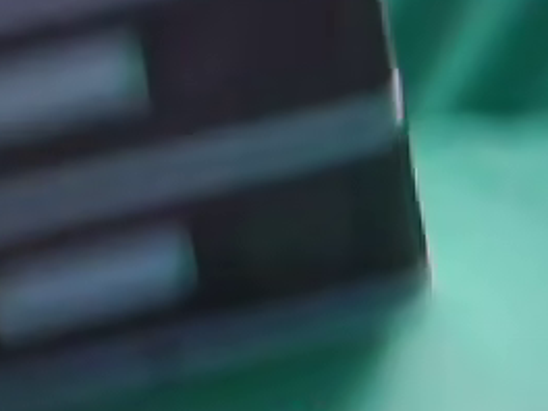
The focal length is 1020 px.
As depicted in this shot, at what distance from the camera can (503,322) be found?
450 mm

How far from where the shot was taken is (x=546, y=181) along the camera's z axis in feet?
1.804

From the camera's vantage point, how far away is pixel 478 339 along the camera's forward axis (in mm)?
444

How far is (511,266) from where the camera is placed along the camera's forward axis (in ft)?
1.597

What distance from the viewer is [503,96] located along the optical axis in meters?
0.684
